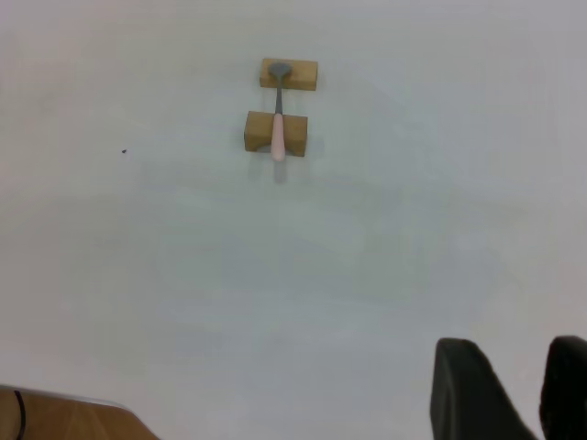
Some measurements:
What's the camera's distance to point (82, 252), in inches? Tell me briefly. Answer: The depth of point (82, 252) is 17 inches.
What's the camera's distance to point (49, 74), in inches? Tell me briefly. Answer: The depth of point (49, 74) is 20 inches.
What's the camera's distance to point (73, 367), in inches? Tell me briefly. Answer: The depth of point (73, 367) is 15 inches.
What's the camera's distance to point (49, 136), in inches? Tell me briefly. Answer: The depth of point (49, 136) is 19 inches.
What's the camera's distance to point (502, 302), in inches? Tell me briefly. Answer: The depth of point (502, 302) is 17 inches.
